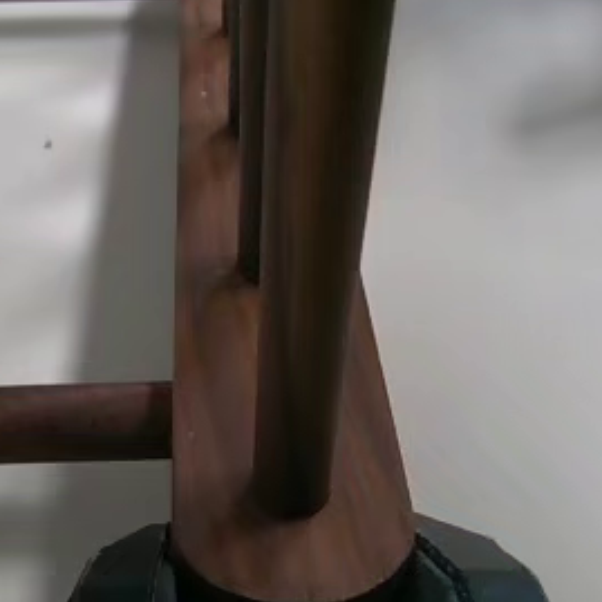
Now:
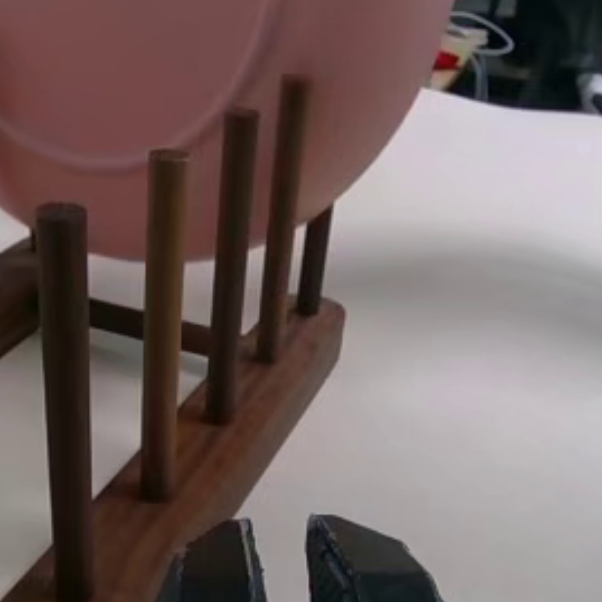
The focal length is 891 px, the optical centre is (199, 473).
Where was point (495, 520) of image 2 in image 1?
[496, 110]
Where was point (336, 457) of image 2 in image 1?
hidden
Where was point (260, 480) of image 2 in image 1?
hidden
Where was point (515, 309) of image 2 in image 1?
out of view
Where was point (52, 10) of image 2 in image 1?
out of view
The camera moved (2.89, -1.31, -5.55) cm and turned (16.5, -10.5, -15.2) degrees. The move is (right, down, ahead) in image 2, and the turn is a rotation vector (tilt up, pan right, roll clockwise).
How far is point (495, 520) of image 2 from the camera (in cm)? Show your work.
Match in image 1: (496, 110)
Lens distortion: small
Corrected for the turn = (496, 110) rotated by (-16.5, 10.5, 15.2) degrees = (721, 476)
Shift in x = 721 − 495 = 226 px
Pixels from centre = 721 − 199 = 522 px
Depth = (focal length × move right − pixels from centre × move ahead) ÷ shift = (891 × 2.89 − 522 × (-5.55)) ÷ 226 = (2574.99 − (-2897.1)) ÷ 226 = 5472.09 ÷ 226 = 24.2 cm
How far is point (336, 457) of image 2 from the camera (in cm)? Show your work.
Match in image 1: hidden, so can't triangulate
Estimated depth ≈ 25.9 cm
